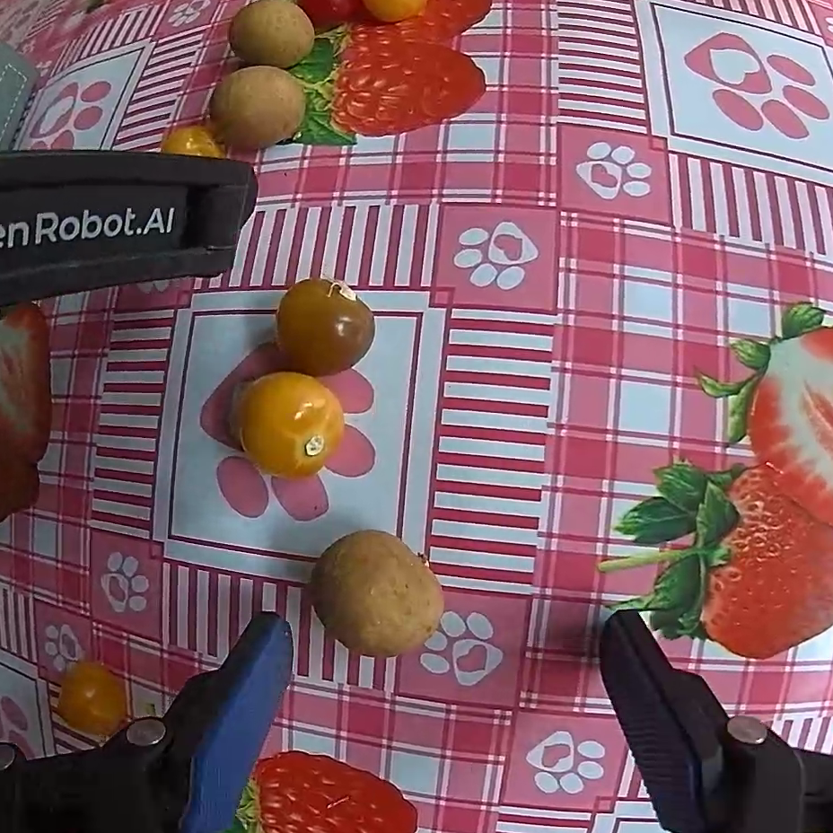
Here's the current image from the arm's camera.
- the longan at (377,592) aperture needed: 0.03 meters
